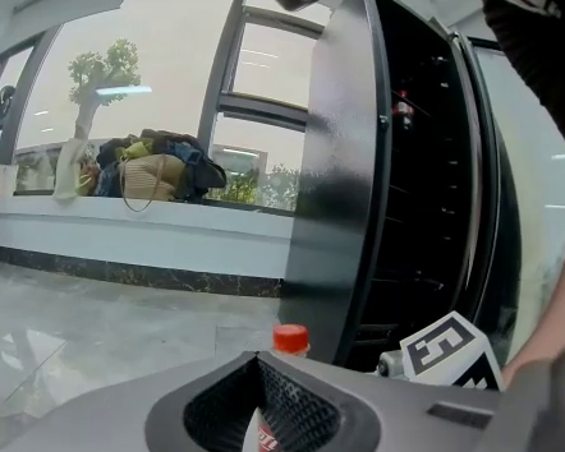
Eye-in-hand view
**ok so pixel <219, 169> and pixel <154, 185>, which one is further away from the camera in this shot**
Pixel <219, 169>, it's more distant.

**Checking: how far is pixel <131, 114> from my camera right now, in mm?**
Approximately 891 mm.

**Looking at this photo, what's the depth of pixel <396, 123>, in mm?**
528 mm or so.

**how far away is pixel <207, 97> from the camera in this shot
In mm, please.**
Roughly 963 mm.

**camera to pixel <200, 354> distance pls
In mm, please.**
Around 382 mm.

